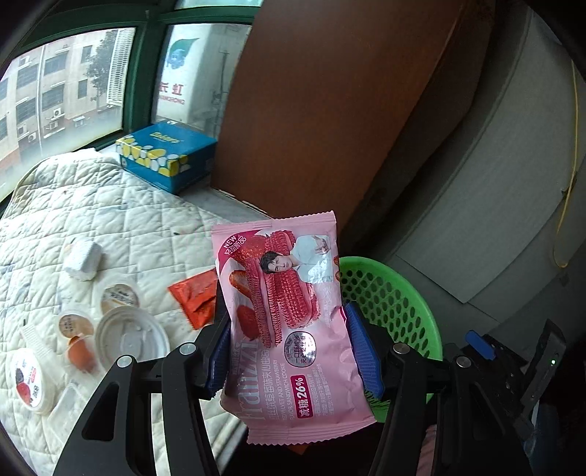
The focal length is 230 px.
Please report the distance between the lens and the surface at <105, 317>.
Around 0.181 metres.
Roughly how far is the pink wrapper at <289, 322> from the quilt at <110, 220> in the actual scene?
I get 0.408 metres.
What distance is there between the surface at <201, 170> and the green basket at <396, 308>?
Roughly 0.508 metres.
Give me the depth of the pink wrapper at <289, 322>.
The camera is 0.101 metres from the pink wrapper at <289, 322>.
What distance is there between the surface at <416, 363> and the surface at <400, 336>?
The distance is about 0.392 metres.
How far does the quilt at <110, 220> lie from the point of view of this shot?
The depth is 0.315 metres.
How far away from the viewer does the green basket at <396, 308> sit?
It's 0.401 metres away.
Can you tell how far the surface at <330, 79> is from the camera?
The surface at <330, 79> sits about 0.265 metres away.
